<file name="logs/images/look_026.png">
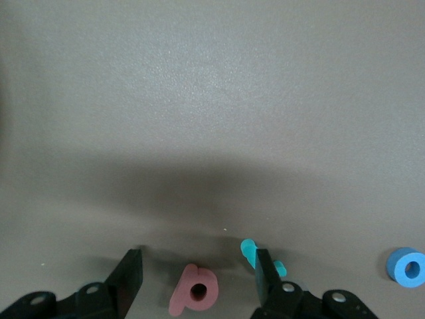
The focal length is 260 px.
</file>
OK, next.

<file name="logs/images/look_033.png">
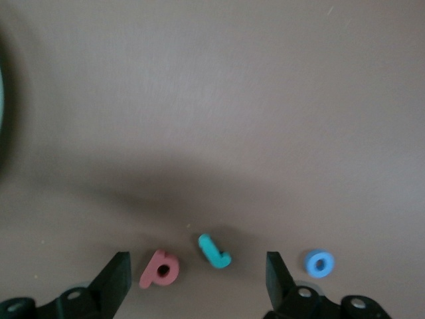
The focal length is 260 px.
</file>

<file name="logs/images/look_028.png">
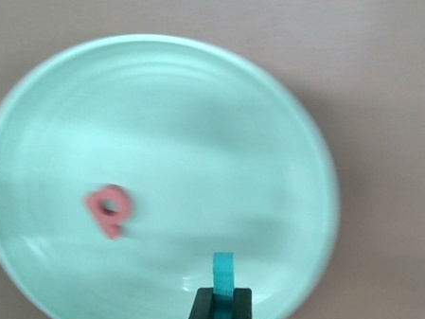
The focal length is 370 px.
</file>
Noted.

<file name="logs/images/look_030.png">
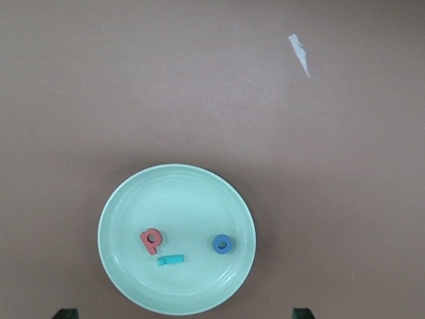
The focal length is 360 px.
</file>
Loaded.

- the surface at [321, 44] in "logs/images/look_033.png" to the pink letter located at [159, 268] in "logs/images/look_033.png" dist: 23.3 cm
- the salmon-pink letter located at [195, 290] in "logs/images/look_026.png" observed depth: 16.5 cm
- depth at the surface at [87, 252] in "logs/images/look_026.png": 15.8 cm
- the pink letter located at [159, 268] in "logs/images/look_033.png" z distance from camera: 21.7 cm
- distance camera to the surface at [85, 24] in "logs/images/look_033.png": 18.7 cm
